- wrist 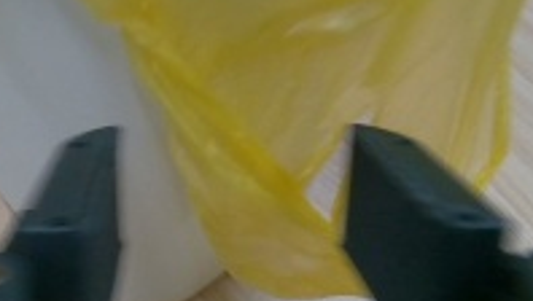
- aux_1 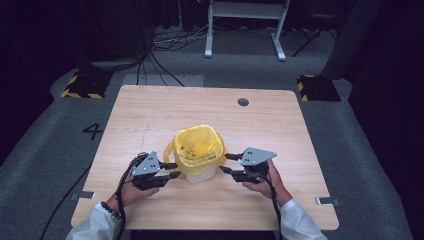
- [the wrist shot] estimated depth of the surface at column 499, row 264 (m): 0.08
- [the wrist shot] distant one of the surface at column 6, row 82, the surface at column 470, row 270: surface at column 6, row 82
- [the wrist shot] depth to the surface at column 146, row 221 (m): 0.16
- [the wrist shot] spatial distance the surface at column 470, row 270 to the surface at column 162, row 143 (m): 0.07
